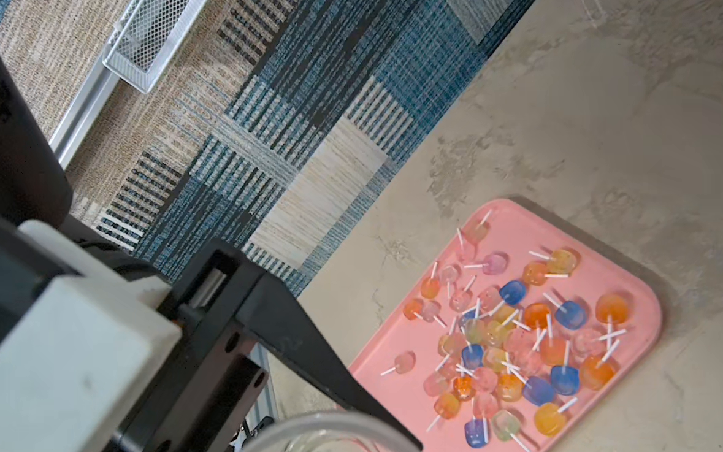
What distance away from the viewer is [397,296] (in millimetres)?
531

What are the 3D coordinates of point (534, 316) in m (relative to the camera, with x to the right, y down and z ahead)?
(0.157, 0.078, 0.381)

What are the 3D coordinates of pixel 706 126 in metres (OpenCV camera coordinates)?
(0.286, -0.075, 0.367)

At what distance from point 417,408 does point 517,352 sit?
4.69 inches

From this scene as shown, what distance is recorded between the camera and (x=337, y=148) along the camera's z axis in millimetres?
690

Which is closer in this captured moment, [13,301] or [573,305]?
[13,301]

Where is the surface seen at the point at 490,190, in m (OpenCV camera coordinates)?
(0.152, -0.037, 0.507)

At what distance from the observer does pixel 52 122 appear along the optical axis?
1.765ft

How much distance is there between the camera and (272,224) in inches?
27.97

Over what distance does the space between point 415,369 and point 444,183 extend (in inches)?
9.47

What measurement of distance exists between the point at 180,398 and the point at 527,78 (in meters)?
0.551

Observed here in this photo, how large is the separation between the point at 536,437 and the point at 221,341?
294mm

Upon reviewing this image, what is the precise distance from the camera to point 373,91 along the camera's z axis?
670 millimetres

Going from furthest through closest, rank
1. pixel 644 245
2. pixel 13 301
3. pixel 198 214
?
pixel 198 214
pixel 644 245
pixel 13 301

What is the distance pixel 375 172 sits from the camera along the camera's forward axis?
0.733 metres

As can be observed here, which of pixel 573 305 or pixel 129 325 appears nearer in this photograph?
pixel 129 325

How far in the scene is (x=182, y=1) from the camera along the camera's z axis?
473 mm

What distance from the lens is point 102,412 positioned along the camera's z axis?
6.6 centimetres

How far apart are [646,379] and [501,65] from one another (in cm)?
43.2

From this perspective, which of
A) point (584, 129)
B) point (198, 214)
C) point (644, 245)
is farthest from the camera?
point (198, 214)

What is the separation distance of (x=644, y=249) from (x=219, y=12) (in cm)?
54.0

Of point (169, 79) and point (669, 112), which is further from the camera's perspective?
point (169, 79)

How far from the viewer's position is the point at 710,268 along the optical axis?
314 mm
